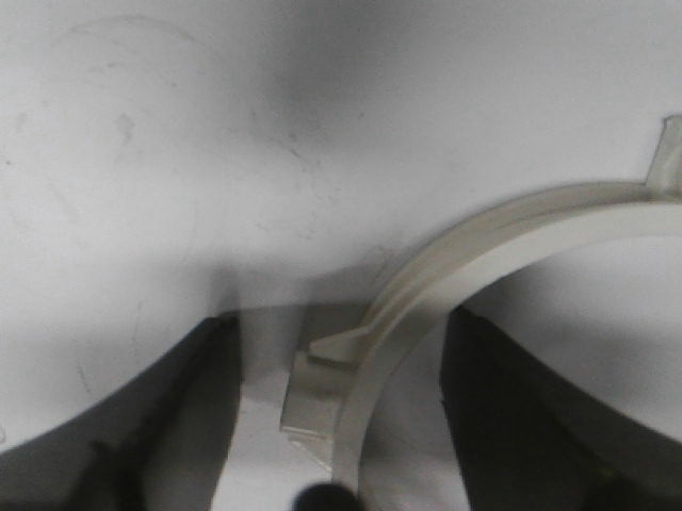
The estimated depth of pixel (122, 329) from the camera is 0.125 meters.
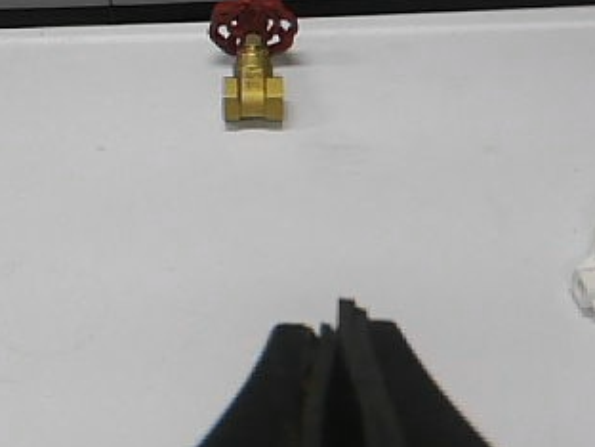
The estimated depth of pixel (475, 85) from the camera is 0.550 meters.
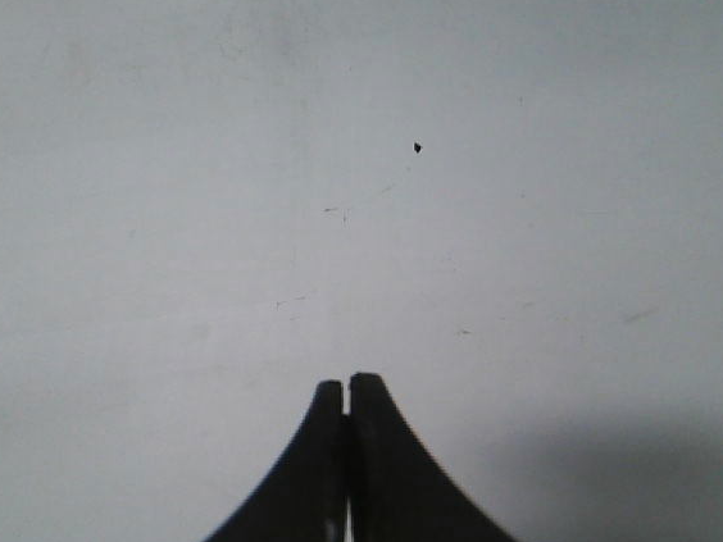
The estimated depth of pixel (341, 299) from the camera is 0.324 meters.
